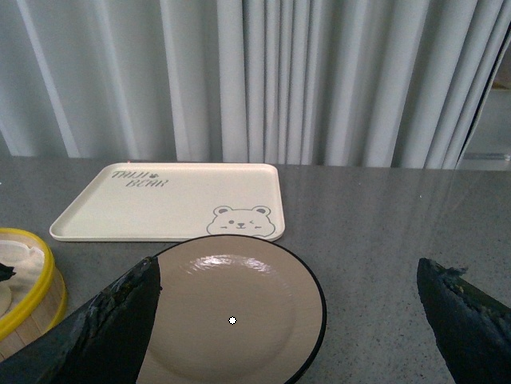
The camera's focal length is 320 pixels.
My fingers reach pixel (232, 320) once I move 1.3 inches left, 9.0 inches down and 6.3 inches forward.
